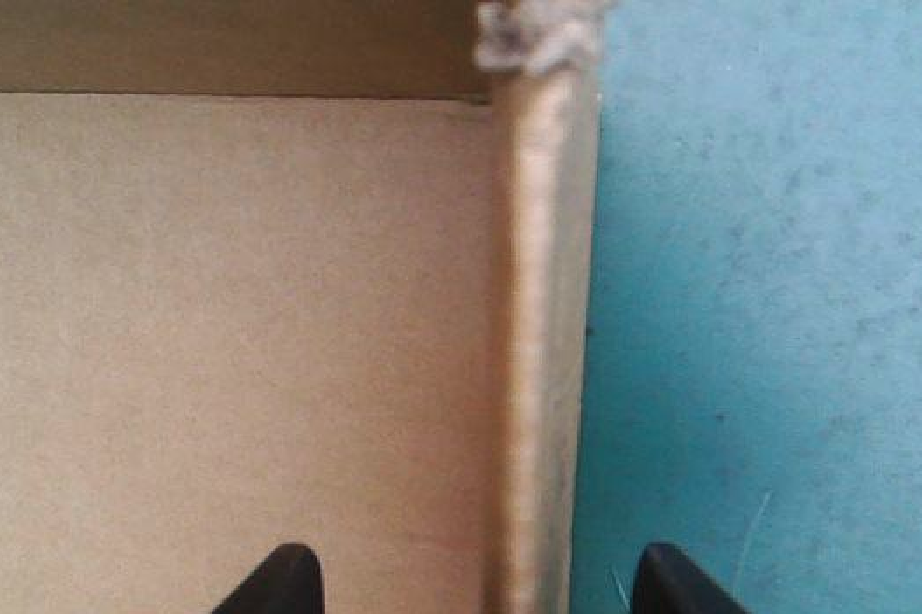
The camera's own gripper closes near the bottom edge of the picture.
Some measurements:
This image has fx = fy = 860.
Operator: For alignment with the teal-green cover near (803,385), would you move the gripper left or right?
Robot: right
Operator: Would you say the end effector should go up or down, in its camera view, to point directly at the teal-green cover near (803,385)?
Robot: up
Operator: Find the depth of the teal-green cover near (803,385). I need it in millimetres.
Robot: 169
